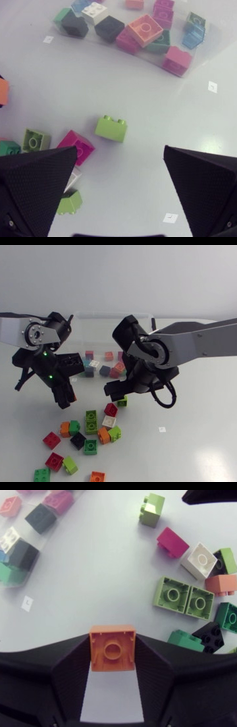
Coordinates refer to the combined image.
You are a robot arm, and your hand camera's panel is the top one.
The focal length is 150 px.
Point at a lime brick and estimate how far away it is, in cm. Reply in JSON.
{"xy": [112, 128], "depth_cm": 15.4}
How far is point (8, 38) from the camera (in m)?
0.24
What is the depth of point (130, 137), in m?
0.18
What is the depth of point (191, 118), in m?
0.18
